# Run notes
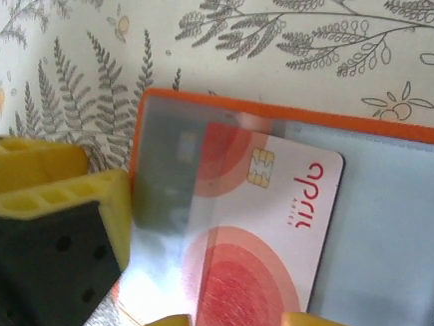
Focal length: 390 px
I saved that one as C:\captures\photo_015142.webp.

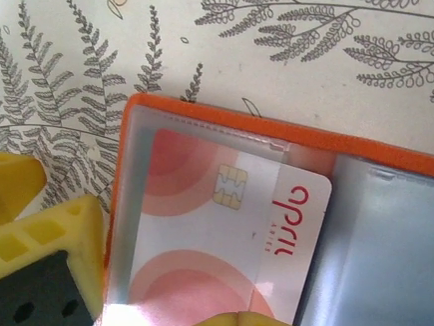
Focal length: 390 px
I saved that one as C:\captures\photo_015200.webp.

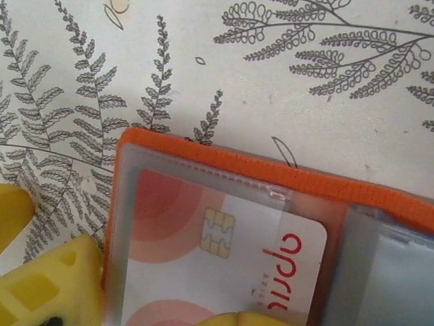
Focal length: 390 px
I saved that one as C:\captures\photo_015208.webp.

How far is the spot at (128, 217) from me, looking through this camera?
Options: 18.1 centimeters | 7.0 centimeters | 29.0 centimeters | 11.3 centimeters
11.3 centimeters
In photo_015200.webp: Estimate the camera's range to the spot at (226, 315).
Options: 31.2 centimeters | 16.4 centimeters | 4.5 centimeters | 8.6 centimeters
8.6 centimeters
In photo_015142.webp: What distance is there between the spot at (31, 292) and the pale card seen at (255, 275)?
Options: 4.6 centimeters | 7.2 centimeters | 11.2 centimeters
7.2 centimeters
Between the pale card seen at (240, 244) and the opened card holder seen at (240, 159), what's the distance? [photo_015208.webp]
2.1 centimeters.
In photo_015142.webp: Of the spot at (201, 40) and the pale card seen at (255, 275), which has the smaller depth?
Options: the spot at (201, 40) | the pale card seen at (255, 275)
the pale card seen at (255, 275)
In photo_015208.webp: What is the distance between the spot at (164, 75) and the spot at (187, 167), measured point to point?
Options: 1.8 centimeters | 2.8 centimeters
2.8 centimeters
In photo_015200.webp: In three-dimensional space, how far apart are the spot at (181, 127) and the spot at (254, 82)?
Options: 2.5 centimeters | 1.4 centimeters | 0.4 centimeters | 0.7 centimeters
2.5 centimeters
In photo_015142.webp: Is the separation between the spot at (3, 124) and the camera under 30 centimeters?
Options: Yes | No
Yes
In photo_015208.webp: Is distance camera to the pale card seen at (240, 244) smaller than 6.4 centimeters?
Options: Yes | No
No
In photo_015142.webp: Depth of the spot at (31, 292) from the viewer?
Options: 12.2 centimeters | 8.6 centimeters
12.2 centimeters
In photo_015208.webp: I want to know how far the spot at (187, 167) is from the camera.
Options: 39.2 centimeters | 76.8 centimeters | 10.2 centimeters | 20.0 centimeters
10.2 centimeters
